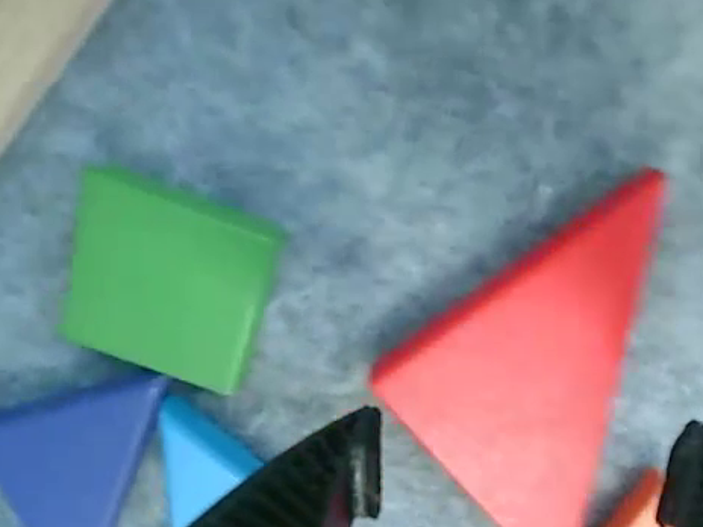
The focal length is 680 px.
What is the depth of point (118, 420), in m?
0.139
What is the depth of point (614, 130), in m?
0.127
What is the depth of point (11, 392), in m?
0.147
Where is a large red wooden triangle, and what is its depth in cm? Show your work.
Pixel: (531, 346)
Opposite edges: (419, 333), (617, 382)
Apparent span = √((617 - 419)² + (382 - 333)²) = 204 px
Physical span ≈ 4.0 cm
Distance from the camera = focal length · physical span / apparent span = 680 · 4.0 / 204 = 13.3 cm
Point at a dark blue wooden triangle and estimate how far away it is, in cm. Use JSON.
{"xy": [67, 459], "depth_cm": 14.3}
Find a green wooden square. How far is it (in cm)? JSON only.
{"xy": [167, 279], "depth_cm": 12.8}
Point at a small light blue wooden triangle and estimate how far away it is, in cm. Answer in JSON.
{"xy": [199, 459], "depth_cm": 14.3}
